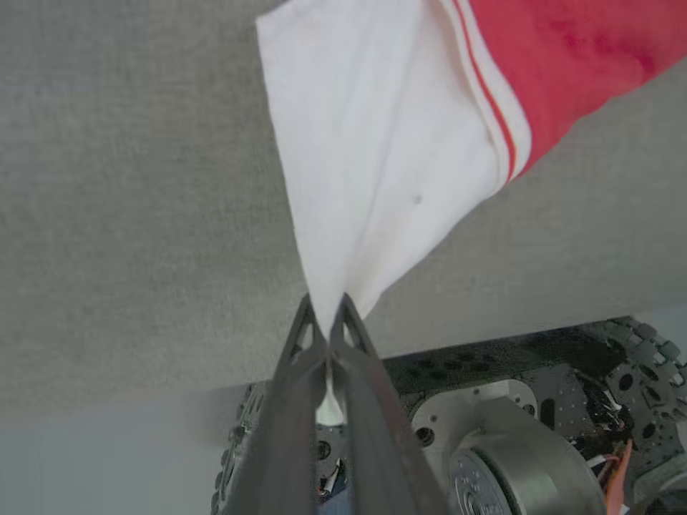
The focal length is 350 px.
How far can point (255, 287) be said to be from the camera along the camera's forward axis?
0.550 feet

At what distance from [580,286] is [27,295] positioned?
0.962 feet

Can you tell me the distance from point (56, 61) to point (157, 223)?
7.4 cm

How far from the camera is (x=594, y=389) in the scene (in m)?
0.477

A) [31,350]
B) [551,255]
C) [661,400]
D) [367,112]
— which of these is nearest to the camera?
[367,112]

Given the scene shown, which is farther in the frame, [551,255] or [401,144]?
[551,255]

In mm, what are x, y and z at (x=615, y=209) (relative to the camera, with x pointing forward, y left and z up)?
(189, -146, 26)

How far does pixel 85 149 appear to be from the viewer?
0.136m

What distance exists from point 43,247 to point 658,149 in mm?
299

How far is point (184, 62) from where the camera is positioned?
13.3cm

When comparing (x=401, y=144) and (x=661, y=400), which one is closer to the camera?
(x=401, y=144)

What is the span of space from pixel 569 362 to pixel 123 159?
53.5 centimetres

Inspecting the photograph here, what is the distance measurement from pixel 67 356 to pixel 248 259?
0.334ft

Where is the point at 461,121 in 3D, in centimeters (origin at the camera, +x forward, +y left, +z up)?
(14.4, -4.9, 5.6)

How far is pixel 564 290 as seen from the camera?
21.2cm

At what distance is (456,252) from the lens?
0.177 metres

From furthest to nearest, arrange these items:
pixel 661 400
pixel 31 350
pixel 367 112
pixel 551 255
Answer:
pixel 661 400 → pixel 551 255 → pixel 31 350 → pixel 367 112

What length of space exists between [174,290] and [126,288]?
0.021 metres

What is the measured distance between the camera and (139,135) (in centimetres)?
13.7

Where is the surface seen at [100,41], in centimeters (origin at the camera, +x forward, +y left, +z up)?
(12.7, 9.5, 8.5)

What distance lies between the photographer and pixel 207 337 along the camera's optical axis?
173 mm

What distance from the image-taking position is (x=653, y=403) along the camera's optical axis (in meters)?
0.467
